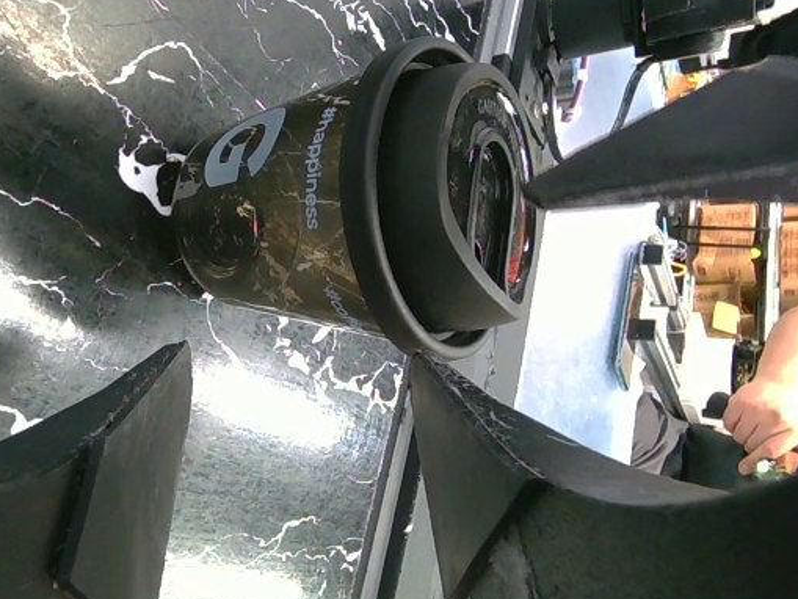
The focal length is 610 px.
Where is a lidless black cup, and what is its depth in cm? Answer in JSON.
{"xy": [290, 228], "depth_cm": 16.0}
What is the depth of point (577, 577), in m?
0.062
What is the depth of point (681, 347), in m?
1.016
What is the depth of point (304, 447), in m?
0.274
